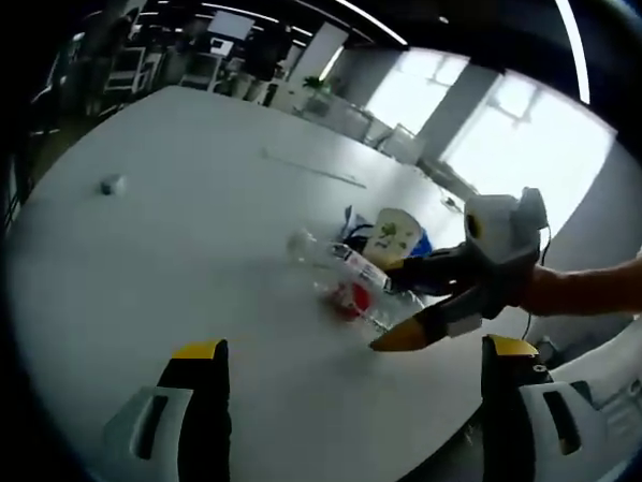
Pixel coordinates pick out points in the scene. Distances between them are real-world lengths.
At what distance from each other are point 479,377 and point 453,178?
2.655 m

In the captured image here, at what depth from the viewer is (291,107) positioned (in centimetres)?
262.2

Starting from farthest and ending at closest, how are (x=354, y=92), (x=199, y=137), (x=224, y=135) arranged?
(x=354, y=92), (x=224, y=135), (x=199, y=137)

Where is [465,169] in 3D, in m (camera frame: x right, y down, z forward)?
(1.728, -0.898, 2.269)

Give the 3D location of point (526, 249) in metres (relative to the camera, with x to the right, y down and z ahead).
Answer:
(0.165, 0.006, 0.129)

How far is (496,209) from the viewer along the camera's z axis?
0.152 m

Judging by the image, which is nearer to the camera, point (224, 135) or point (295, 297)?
point (295, 297)

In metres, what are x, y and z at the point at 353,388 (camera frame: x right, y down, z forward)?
(0.027, 0.139, 0.182)

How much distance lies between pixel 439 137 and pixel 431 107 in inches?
27.43

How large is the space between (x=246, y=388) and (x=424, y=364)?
0.699ft

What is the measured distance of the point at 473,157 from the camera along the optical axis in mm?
2164

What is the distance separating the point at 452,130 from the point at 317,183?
287.1 centimetres

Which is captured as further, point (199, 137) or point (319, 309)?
point (199, 137)

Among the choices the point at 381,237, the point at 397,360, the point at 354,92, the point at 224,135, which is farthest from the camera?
the point at 354,92

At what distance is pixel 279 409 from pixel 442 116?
3.466m

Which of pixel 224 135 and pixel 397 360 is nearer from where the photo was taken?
pixel 397 360

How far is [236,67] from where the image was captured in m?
1.935

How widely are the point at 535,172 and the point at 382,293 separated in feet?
8.465

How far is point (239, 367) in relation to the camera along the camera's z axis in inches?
6.16

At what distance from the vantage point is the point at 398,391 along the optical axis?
0.194 metres

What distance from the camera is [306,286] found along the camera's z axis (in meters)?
0.258

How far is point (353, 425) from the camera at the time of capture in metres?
0.150

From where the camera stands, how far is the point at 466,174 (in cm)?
225.4
